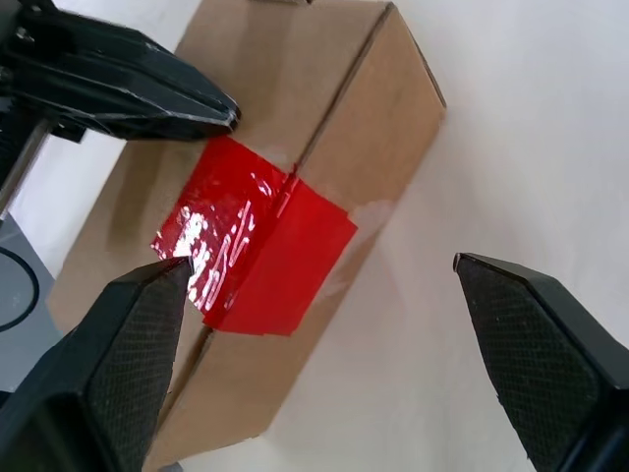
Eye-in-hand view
Q: Depth of point [284, 51] from the viewer, in centimeters? Leave out the unit.
A: 11.7
Q: Please give distance of point [479, 329] from point [284, 51]. [centimeters] Leave out the unit.
A: 9.5
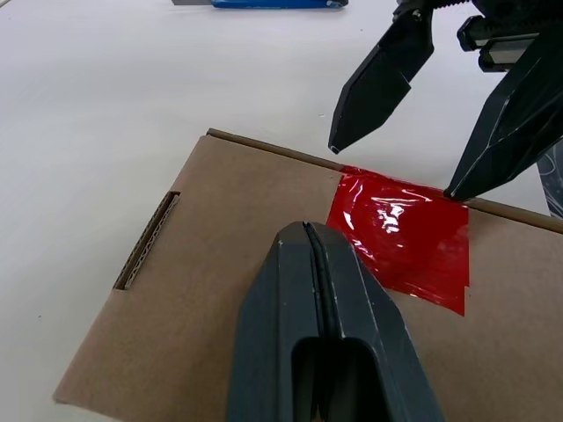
Q: Depth of point [347, 192] from the viewer, in centimeters? Leave out the unit.
A: 11.8
Q: Please give distance of point [57, 394] from point [414, 69]. [centimeters] Leave out the unit.
A: 16.9
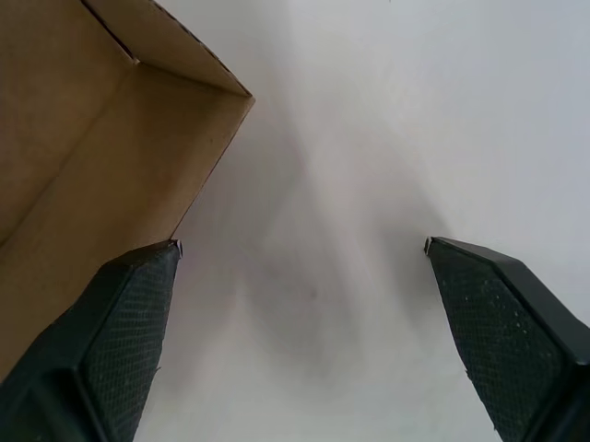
Q: Depth of point [381, 273] from the viewer, in centimeters? Leave out the unit.
A: 10.6
Q: Please give distance of point [381, 273] from point [356, 226]. [centimeters] Leave out the unit.
A: 1.5
